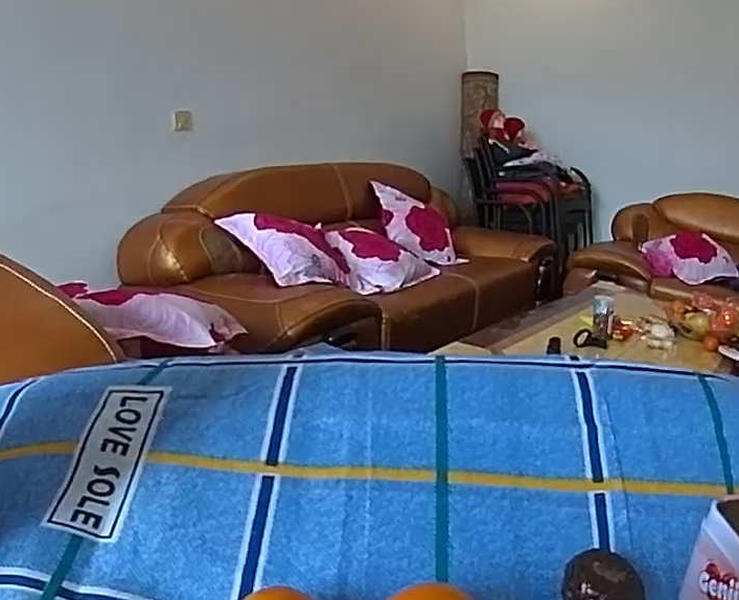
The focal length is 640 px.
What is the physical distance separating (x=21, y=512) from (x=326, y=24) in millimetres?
3427

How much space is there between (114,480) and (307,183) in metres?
2.691

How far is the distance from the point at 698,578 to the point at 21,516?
30.0 cm

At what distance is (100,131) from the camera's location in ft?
7.511

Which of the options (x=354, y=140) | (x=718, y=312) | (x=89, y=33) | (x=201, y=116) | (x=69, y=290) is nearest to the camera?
(x=69, y=290)

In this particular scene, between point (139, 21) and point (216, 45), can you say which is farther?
point (216, 45)

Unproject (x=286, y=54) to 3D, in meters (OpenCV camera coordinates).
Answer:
(-0.362, -1.251, 3.055)

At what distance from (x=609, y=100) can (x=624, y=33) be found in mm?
498

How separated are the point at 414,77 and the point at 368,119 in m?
0.608

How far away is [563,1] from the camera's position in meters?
4.007

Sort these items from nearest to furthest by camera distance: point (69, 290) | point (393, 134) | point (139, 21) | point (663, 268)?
point (69, 290), point (139, 21), point (663, 268), point (393, 134)

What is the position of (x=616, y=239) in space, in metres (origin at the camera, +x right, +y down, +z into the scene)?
(1.501, -0.420, 3.702)

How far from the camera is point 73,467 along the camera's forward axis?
0.272 metres

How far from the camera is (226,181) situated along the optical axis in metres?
2.611

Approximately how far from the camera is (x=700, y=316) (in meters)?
1.811

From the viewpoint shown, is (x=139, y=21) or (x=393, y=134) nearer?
(x=139, y=21)

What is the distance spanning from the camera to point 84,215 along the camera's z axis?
2.267 metres

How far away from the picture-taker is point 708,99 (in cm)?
359.3

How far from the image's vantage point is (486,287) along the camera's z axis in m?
2.793

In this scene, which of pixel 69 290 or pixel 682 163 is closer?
pixel 69 290

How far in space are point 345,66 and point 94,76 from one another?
60.64 inches

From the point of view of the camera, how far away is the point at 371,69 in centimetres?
359.1

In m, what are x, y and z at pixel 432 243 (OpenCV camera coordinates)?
(0.303, -0.278, 3.068)
